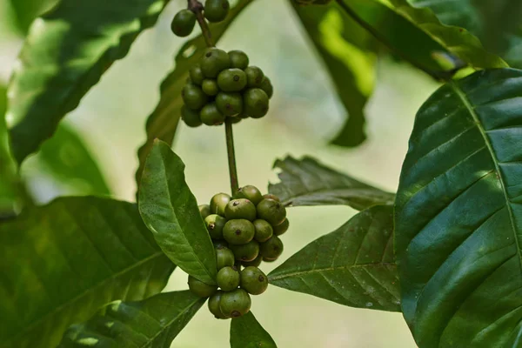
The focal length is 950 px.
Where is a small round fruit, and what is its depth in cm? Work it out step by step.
Pixel: (238, 231)
Edges: (223, 233), (255, 230)
Size in the image = √((255 - 223)² + (233 - 230)²) = 32 px
Physical size ≈ 1.2 cm
Distance from the camera = focal length × physical size / size in the image = 950 × 1.2 / 32 = 35.6 cm
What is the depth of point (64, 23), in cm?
43.2
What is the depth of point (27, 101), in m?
0.418
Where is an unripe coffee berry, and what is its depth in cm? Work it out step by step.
Pixel: (240, 210)
Edges: (224, 209), (256, 210)
Size in the image = √((256 - 224)² + (210 - 209)²) = 32 px
Physical size ≈ 1.2 cm
Distance from the camera = focal length × physical size / size in the image = 950 × 1.2 / 32 = 35.6 cm
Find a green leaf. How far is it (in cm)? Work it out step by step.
Pixel: (175, 215)
Edges: (154, 142), (203, 281)
Size in the image = √((203 - 154)² + (281 - 142)²) = 147 px
Physical size ≈ 5.6 cm
Distance from the camera = focal length × physical size / size in the image = 950 × 5.6 / 147 = 36.2 cm
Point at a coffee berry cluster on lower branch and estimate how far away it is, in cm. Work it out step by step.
Pixel: (241, 248)
Edges: (222, 317), (255, 187)
Size in the image = √((255 - 222)² + (317 - 187)²) = 134 px
Physical size ≈ 5.2 cm
Distance from the camera = focal length × physical size / size in the image = 950 × 5.2 / 134 = 36.9 cm
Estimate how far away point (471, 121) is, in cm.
40.1
